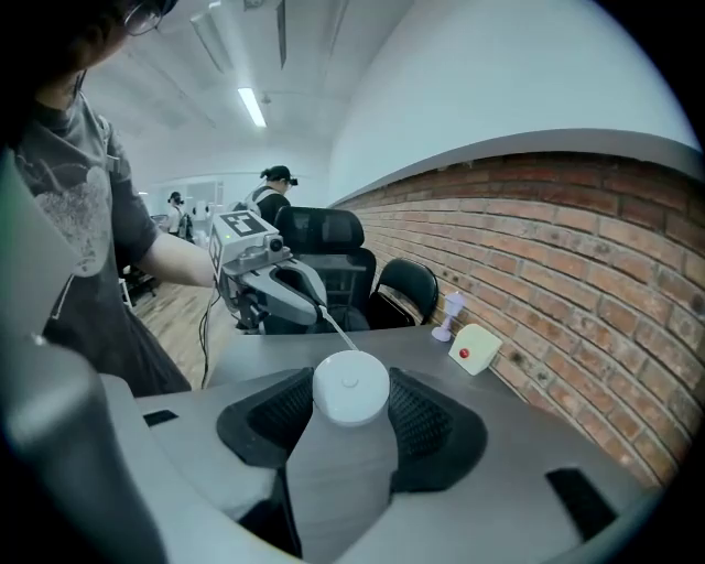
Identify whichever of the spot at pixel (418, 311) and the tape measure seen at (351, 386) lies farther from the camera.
The spot at pixel (418, 311).
